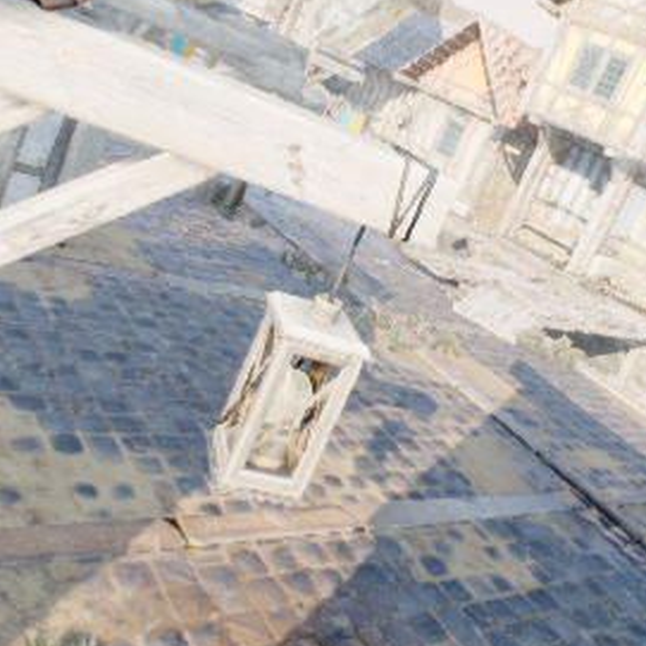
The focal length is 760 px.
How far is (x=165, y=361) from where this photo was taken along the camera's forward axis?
715 cm

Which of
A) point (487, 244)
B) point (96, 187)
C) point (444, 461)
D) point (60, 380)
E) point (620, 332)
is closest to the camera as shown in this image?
point (96, 187)

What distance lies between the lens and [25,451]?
5.26m

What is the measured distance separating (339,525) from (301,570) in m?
0.68

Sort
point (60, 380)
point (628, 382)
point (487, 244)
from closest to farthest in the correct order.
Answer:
point (60, 380)
point (628, 382)
point (487, 244)

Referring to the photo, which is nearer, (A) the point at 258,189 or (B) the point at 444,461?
(B) the point at 444,461

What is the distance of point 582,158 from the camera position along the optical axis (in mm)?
22762

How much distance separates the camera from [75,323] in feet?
23.4

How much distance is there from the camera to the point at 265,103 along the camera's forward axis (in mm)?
1757

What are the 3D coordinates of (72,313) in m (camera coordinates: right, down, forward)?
(-2.22, -0.13, 7.29)

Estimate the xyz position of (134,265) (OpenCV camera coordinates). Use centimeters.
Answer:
(-208, -70, 899)

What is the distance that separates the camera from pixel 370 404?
8.05m

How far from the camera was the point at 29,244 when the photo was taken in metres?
1.86

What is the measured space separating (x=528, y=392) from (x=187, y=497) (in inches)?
249

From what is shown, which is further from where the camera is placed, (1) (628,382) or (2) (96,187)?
(1) (628,382)

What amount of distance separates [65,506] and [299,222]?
32.8 feet

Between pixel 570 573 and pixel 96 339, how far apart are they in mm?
4530

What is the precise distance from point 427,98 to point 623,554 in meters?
22.1

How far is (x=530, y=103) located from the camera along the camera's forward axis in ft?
71.1

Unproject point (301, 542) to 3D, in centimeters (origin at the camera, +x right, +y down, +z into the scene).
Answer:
(-11, 147, 548)

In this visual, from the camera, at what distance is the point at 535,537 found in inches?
268

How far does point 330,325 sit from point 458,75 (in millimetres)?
25291

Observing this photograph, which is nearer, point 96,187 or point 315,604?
point 96,187
